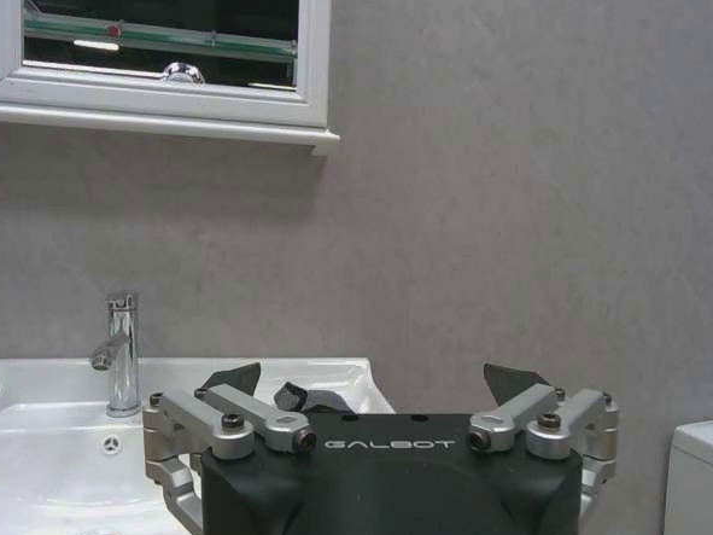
**Question:** Distance of the point at <197, 168> from the lens?
**Answer:** approximately 79.6 cm

**Question:** The point at <76, 533> and the point at <197, 168>: distance?
**Answer:** approximately 56.1 cm

**Question:** Is it the case that the point at <623, 144> is closer to the camera than the point at <180, 161>?
**Answer:** no

**Question:** Please compute the straight-line distance between the point at <679, 275> and the point at <86, 463>.
**Answer:** approximately 115.6 cm

**Question:** Seen from the camera, which is farther off, the point at <273, 110> or the point at <679, 275>?
**Answer:** the point at <679, 275>

**Question:** How far back from the lens is the point at <86, 463>?
**Answer:** approximately 66.5 cm

**Question:** In this picture, how far from the camera is the point at <76, 533>?
**Answer:** approximately 62.1 cm

